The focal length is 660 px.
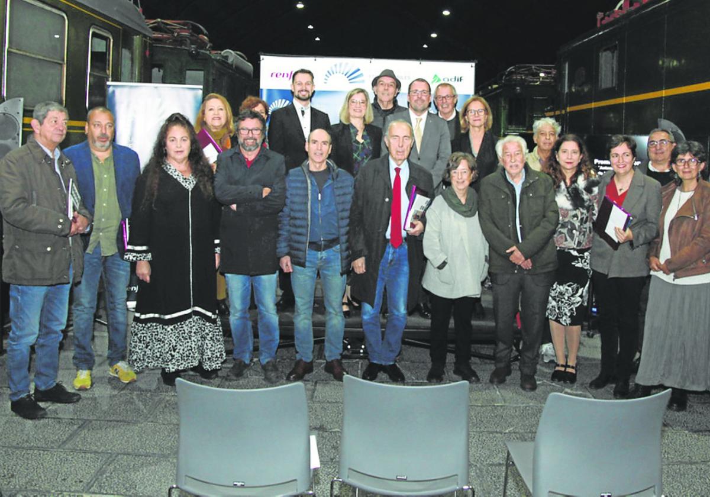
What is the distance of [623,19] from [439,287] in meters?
4.17

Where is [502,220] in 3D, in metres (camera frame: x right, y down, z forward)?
(1.02, -0.20, 4.61)

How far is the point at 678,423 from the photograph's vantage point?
13.7ft

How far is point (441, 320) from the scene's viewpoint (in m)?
4.77

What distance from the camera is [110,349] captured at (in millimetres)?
4773

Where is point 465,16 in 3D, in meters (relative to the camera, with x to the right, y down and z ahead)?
(3.26, -6.82, 19.48)

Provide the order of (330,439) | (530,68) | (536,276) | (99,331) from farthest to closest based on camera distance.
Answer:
(530,68) → (99,331) → (536,276) → (330,439)

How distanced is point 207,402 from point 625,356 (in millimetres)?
3314

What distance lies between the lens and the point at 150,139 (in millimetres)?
6707

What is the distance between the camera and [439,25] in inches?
865

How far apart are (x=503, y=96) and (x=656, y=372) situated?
34.9 ft

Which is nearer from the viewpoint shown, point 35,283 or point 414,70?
point 35,283

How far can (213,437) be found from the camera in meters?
2.31

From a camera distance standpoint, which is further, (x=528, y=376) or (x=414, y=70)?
(x=414, y=70)

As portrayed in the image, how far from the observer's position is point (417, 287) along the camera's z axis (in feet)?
15.7

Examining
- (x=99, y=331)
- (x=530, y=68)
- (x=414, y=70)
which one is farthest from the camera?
(x=530, y=68)

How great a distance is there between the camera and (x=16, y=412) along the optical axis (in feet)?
13.2

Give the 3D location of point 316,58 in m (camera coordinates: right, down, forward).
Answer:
(-0.48, -2.40, 8.37)

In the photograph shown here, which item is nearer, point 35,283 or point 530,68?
point 35,283

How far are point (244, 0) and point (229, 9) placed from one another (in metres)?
0.51

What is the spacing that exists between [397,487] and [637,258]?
283 centimetres

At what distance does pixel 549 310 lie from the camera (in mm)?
4906

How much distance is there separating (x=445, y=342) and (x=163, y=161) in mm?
2335
